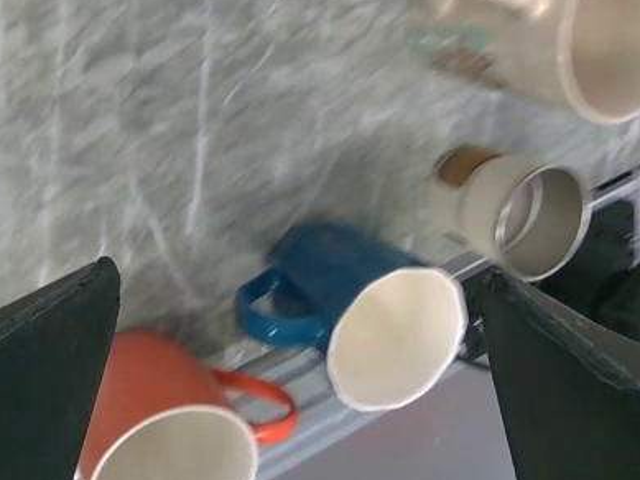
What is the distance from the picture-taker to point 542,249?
43.6cm

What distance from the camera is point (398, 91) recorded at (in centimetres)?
41.9

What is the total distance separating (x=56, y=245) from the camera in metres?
0.349

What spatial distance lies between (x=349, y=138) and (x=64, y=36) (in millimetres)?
180

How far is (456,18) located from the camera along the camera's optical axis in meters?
0.351

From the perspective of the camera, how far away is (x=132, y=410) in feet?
0.990

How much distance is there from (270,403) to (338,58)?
0.776 feet

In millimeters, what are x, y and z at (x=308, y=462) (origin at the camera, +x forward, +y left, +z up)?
(487, 8, -165)

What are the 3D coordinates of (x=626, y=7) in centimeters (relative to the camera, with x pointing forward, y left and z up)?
(32.7, -16.0, 12.2)

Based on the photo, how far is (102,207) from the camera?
0.354 meters

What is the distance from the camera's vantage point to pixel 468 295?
1.661ft

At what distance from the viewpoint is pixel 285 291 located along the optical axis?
364 millimetres

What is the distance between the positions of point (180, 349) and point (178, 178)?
9.7 cm

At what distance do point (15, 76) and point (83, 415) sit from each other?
23.6cm

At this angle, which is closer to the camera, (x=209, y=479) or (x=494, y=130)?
(x=209, y=479)

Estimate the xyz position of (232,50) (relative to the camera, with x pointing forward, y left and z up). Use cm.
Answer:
(35.8, 4.9, 10.7)

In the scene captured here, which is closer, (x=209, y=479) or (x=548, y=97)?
(x=548, y=97)

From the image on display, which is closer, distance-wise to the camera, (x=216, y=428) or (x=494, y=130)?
(x=216, y=428)

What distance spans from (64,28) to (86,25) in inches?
0.41

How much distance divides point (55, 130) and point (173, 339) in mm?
146

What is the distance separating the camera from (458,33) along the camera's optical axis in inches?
14.02

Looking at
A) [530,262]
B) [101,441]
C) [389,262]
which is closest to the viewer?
[101,441]

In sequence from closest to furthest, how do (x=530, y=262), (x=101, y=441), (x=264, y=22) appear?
(x=101, y=441)
(x=264, y=22)
(x=530, y=262)
